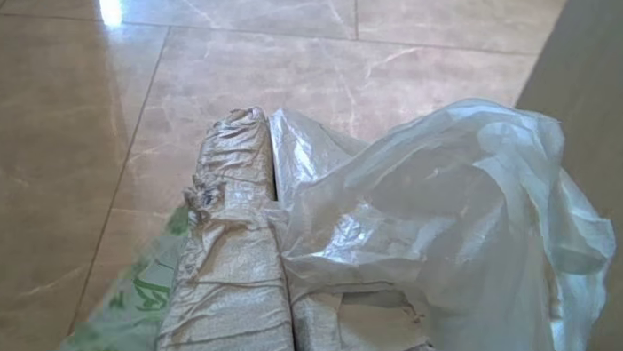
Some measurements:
(1) Q: distance between pixel (467,70) and pixel (85,243), in cm? Spell it out.
Solution: eighty-four centimetres
(2) What's the straight distance from pixel (528,30) over to pixel (49,42), in cm? Spell it out.
Solution: one hundred seven centimetres
(3) Give me the depth of pixel (620,327). (in cm) Spell it out.
Solution: twenty-two centimetres
(4) Out of pixel (49,42) and pixel (85,243), which is closer in?
Solution: pixel (85,243)
(5) Of pixel (605,91) and pixel (467,70), which one is farther from the camera?
Solution: pixel (467,70)
(6) Please report the distance between the lens and pixel (528,30). (in cm) Spell it out.
Solution: one hundred thirty-seven centimetres
(7) How far away does pixel (144,134) sit from the point where this was shot, in cm? Spell it out.
Solution: one hundred two centimetres
